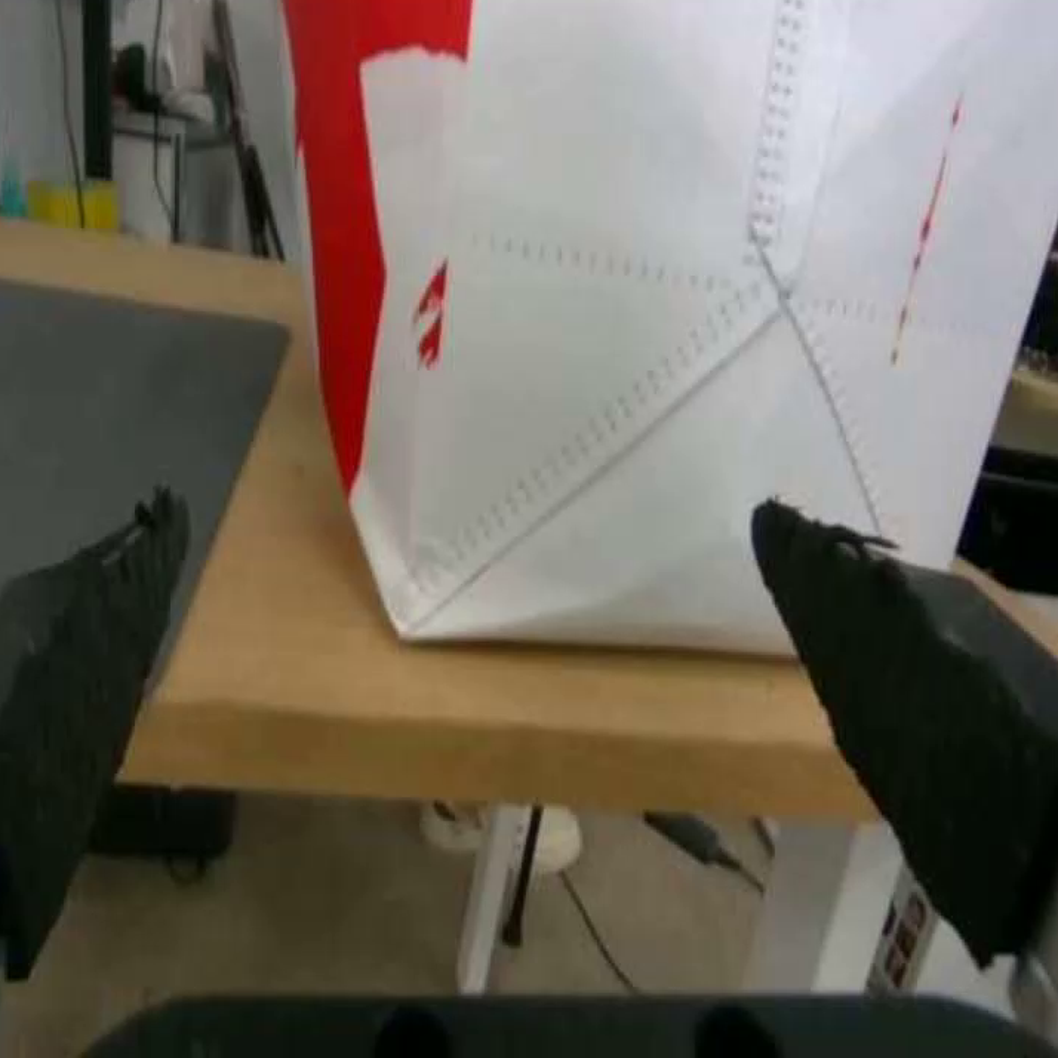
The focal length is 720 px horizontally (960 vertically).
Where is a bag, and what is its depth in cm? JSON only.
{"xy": [629, 363], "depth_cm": 20.8}
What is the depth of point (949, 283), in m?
0.215
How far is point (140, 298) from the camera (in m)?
0.550
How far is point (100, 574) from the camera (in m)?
0.098
